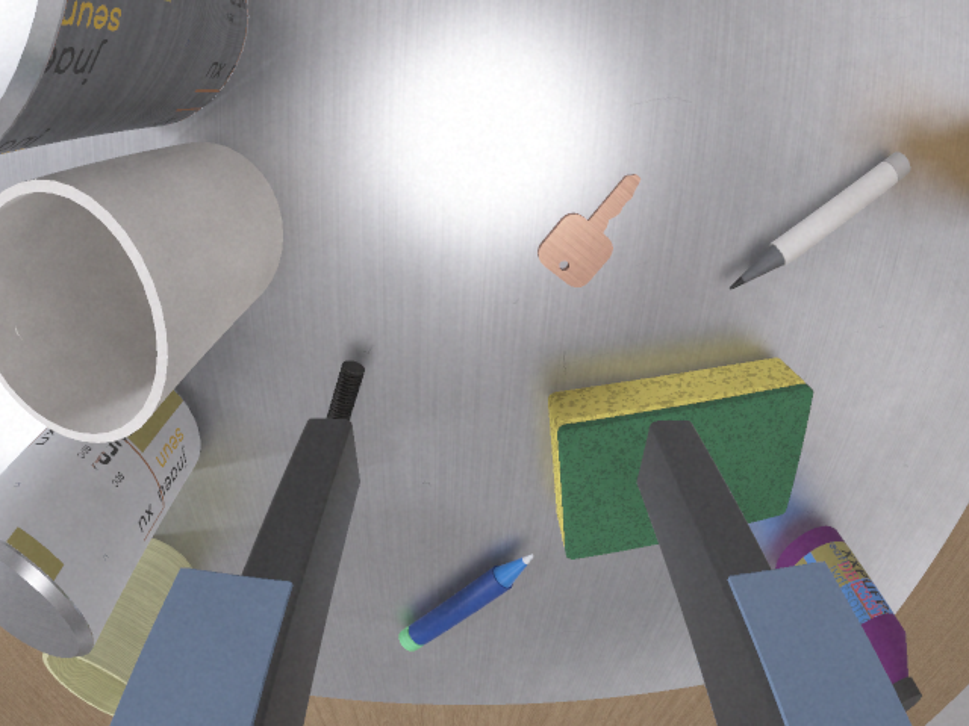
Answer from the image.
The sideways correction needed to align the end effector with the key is 35 mm right.
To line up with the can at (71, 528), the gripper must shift left.
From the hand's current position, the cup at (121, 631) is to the left.
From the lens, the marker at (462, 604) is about 272 mm away.
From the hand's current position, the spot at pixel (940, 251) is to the right.
